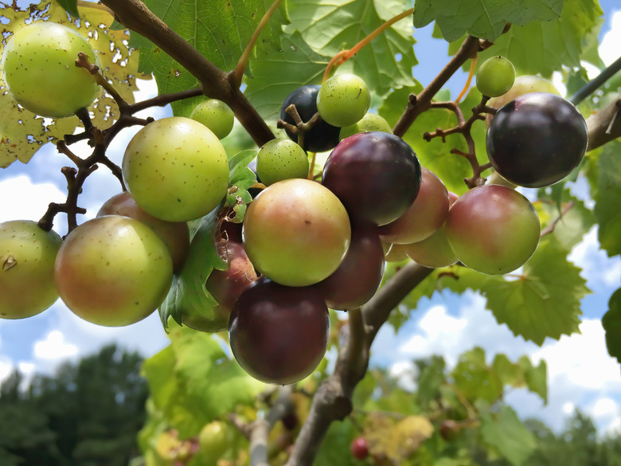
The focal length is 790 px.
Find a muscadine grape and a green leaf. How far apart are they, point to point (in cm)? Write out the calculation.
Muscadine grape: at (113, 271), depth ≈ 16.4 cm
Green leaf: at (194, 279), depth ≈ 17.3 cm
Offset across the image ≈ 1.6 cm
Depth offset = 17.3 − 16.4 = 0.9 cm
Total distance = √(offset across the image² + depth offset²) = √(1.6² + 0.9²) = 1.8 cm
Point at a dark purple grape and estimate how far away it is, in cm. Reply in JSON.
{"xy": [279, 331], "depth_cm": 16.8}
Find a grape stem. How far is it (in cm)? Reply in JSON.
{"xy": [362, 43], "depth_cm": 23.1}
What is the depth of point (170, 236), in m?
0.180
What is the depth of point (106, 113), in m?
0.213
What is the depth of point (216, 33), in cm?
22.3
